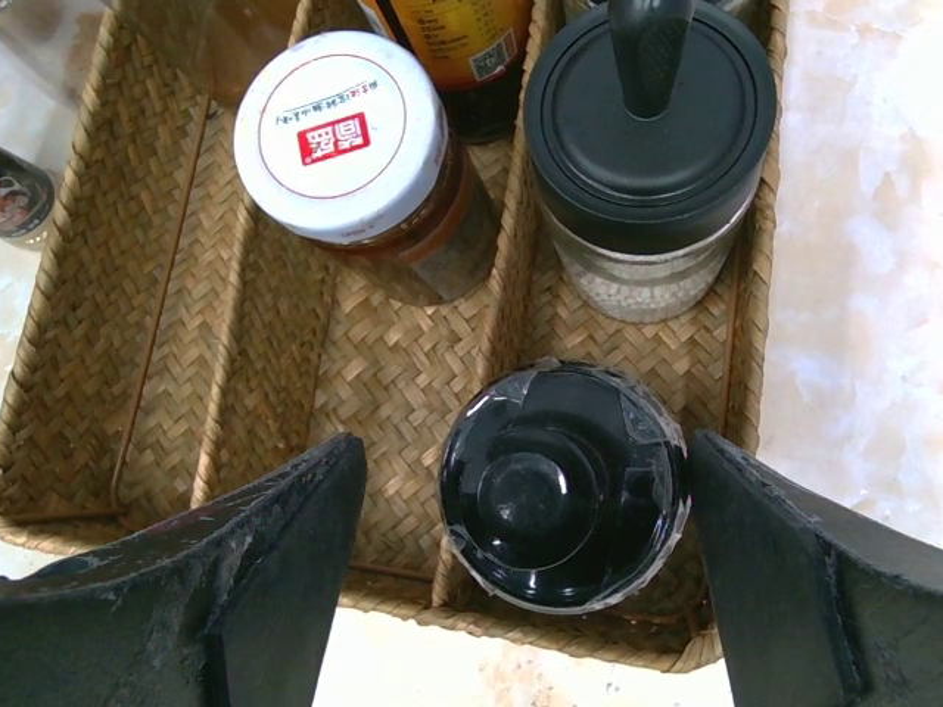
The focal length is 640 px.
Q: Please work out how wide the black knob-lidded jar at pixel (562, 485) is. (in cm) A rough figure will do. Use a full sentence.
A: Measured across, the black knob-lidded jar at pixel (562, 485) comes to 6 cm.
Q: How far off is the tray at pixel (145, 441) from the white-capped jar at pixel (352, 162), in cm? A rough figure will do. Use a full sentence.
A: The vector from the white-capped jar at pixel (352, 162) to the tray at pixel (145, 441) has a length of 18 cm.
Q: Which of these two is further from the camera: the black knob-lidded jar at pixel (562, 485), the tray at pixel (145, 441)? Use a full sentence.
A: When the black knob-lidded jar at pixel (562, 485) and the tray at pixel (145, 441) are compared by camera distance, the farther is the tray.
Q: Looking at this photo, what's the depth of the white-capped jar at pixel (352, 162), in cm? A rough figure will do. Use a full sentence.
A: Along the camera's viewing axis, the white-capped jar at pixel (352, 162) is 18 cm out.
